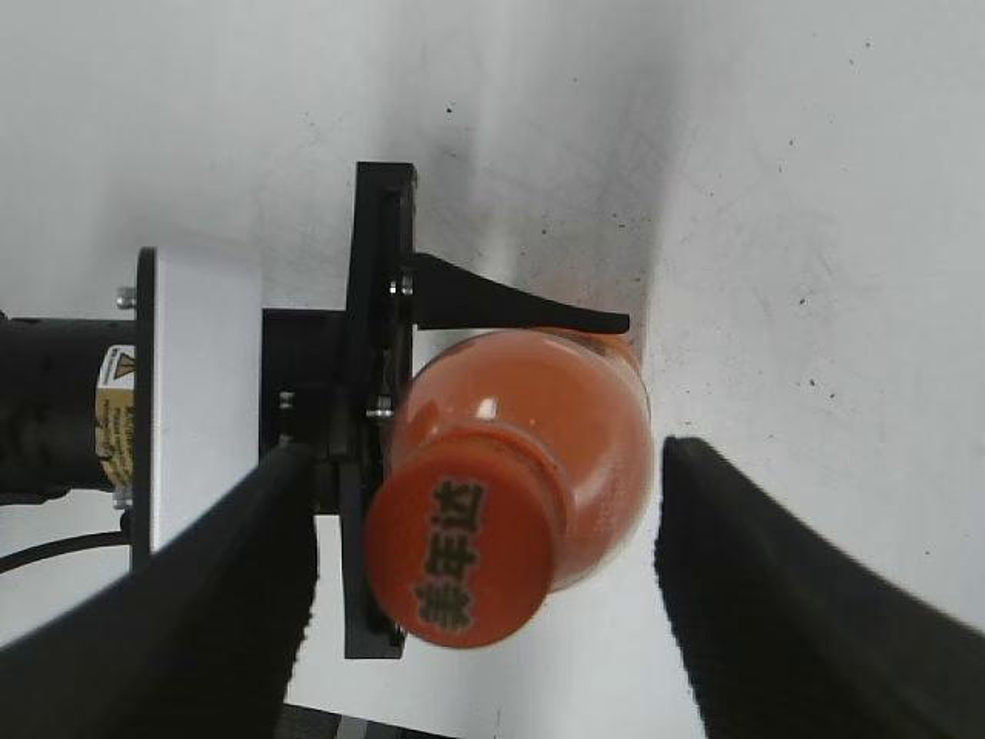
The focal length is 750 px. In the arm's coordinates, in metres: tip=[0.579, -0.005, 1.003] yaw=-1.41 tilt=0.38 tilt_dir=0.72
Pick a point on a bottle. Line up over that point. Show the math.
Bottle: pixel (514, 488)
Going straight down, the gripper lands at: (488, 500)
Error right in the picture ≈ 0.007 m
Error up in the picture ≈ 0.006 m
Picture right, in the arm's axes = (cos(yaw), sin(yaw)) = (cos(-1.41), sin(-1.41)) = (0.160, -0.987)
Picture up, in the arm's axes = (-sin(yaw), cos(yaw)) = (0.987, 0.160)
Move = error right × picture right + error up × picture up = 0.007 × (0.160, -0.987) + 0.006 × (0.987, 0.160) = (0.007, -0.006) m
Target = tip + move = (0.579, -0.005) + (0.007, -0.006) = (0.586, -0.011) m
Distance to move = √(0.007² + (-0.006)²) = 0.009 m
Lined up before the move (within 0.02 m)? 0.009 < 0.02, so yes
